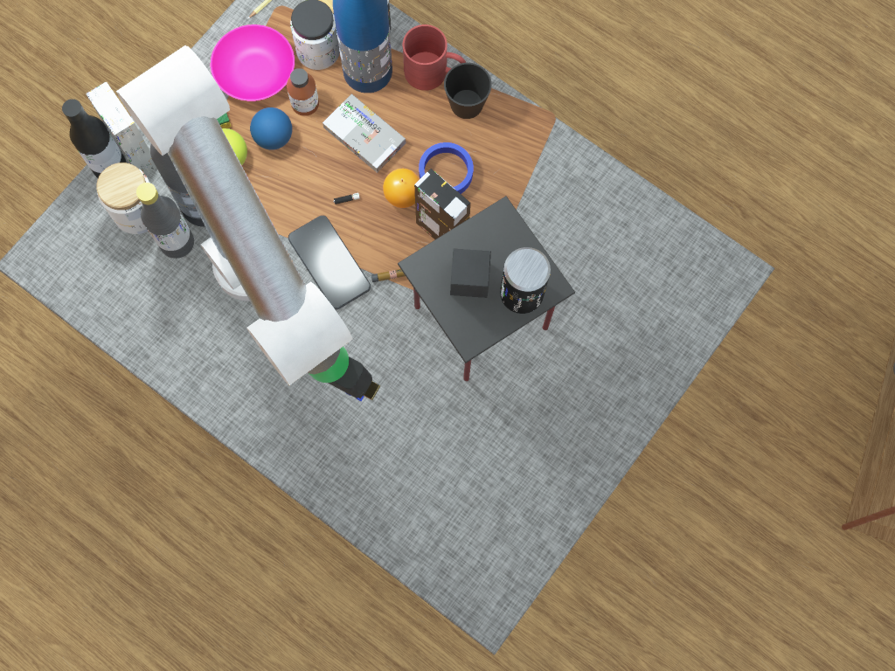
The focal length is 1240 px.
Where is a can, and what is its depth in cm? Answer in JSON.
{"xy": [524, 280], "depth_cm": 175.1}
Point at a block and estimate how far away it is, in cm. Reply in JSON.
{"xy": [470, 273], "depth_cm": 182.3}
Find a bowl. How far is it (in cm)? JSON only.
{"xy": [252, 62], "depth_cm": 220.7}
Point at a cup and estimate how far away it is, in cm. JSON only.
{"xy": [467, 89], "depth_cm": 219.5}
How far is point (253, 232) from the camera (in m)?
1.485
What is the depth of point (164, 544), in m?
2.604
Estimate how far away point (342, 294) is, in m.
2.092
